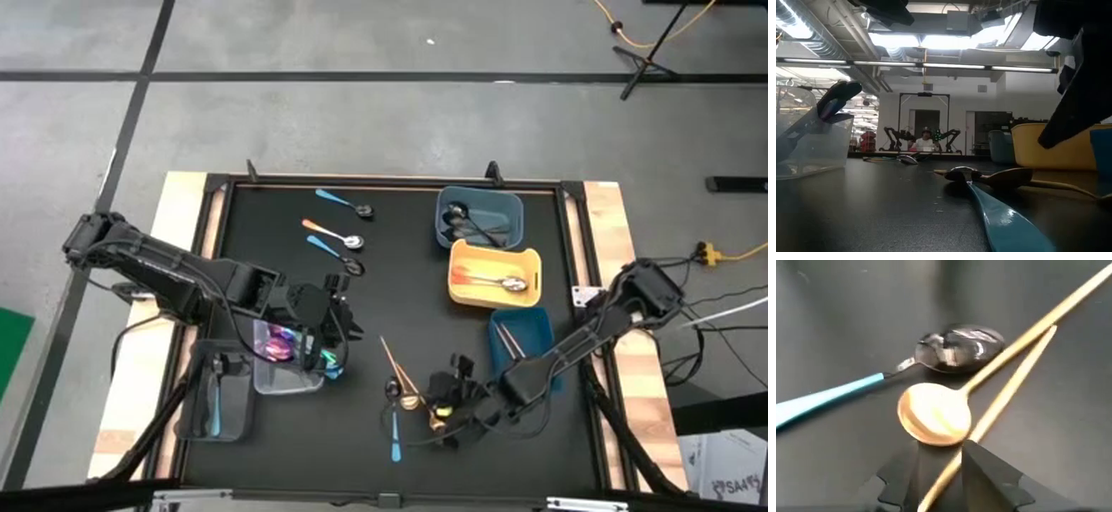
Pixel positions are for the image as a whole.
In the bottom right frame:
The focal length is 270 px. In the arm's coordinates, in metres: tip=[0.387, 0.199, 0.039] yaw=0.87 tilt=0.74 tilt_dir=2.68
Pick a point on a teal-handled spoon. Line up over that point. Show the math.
Teal-handled spoon: pixel (814, 405)
Spot straight below the gripper: (950, 467)
Offset right in the picture ≈ -0.082 m
Offset up in the picture ≈ 0.038 m
Picture right, in the arm's axes = (cos(yaw), sin(yaw)) = (cos(0.87), sin(0.87)) = (0.645, 0.764)
Picture up, in the arm's axes = (-sin(yaw), cos(yaw)) = (-0.764, 0.645)
Move = offset right · picture right + offset up · picture up = -0.082 · (0.645, 0.764) + 0.038 · (-0.764, 0.645) = (-0.082, -0.038) m
New position = tip + move = (0.387, 0.199) + (-0.082, -0.038) = (0.305, 0.161) m
Distance to move = √((-0.082)² + (-0.038)²) = 0.090 m
Already lined up (within 0.02 m)? 0.090 ≥ 0.02, so no
